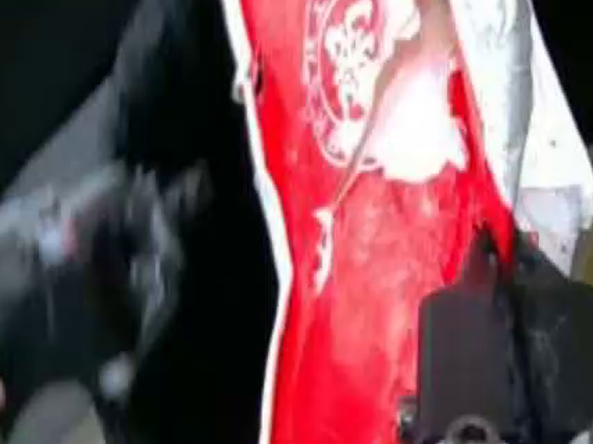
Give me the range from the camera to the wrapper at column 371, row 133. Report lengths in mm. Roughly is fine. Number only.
156
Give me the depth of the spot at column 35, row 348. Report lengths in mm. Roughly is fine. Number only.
201
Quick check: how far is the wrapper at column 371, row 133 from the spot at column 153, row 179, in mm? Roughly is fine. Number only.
119
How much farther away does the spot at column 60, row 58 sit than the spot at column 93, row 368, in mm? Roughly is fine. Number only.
460
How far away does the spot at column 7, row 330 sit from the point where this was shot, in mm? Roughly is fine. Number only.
194
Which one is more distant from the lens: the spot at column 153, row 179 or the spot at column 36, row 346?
spot at column 153, row 179
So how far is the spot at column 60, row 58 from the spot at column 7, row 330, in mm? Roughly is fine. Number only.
520
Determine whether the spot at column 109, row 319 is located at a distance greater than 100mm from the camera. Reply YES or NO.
YES.
